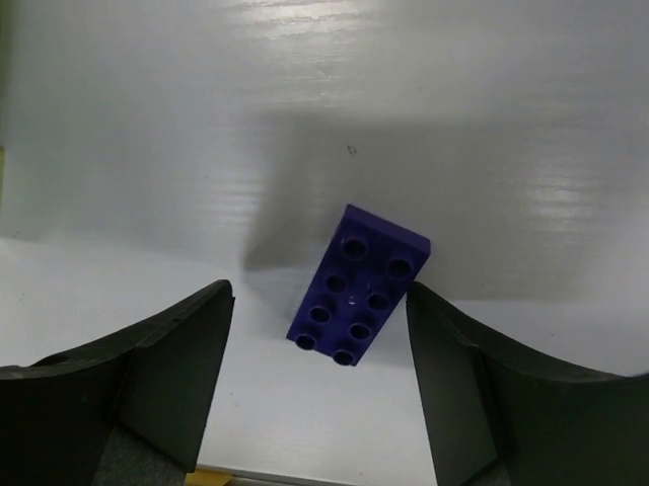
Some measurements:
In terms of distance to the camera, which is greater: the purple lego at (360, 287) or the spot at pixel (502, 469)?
Probably the purple lego at (360, 287).
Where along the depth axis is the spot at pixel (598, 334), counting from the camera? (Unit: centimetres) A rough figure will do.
Depth: 14 centimetres.
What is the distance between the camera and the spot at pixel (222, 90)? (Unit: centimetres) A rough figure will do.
Its depth is about 12 centimetres.
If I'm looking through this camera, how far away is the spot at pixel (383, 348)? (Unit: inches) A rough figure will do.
It's 6 inches away.
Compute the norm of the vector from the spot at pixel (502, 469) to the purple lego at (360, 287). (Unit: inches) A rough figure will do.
Roughly 3 inches in a straight line.
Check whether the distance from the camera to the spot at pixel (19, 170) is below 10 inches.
Yes.
